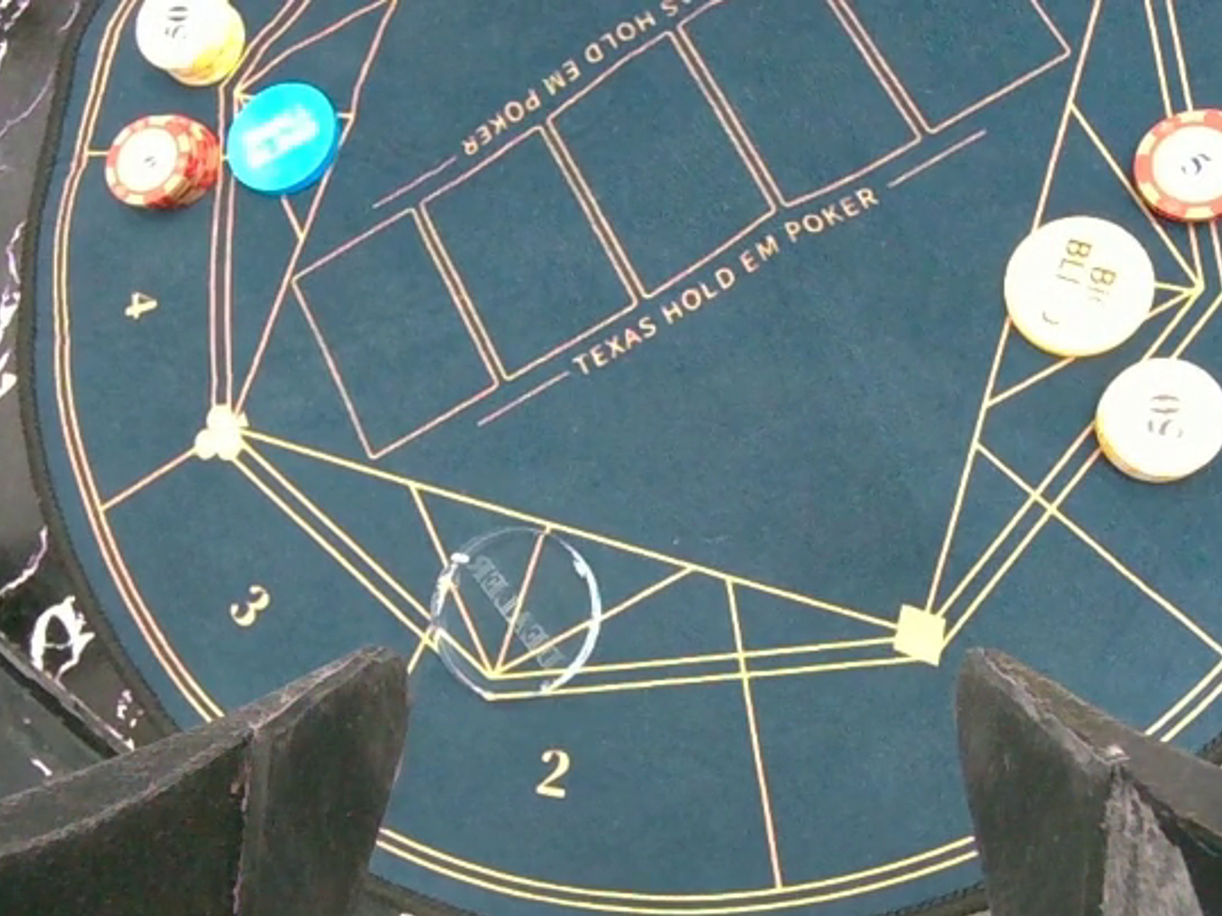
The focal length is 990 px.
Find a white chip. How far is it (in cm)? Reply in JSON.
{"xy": [1080, 277], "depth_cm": 34.3}
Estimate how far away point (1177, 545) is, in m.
0.329
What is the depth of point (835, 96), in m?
0.374
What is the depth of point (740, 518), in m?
0.357
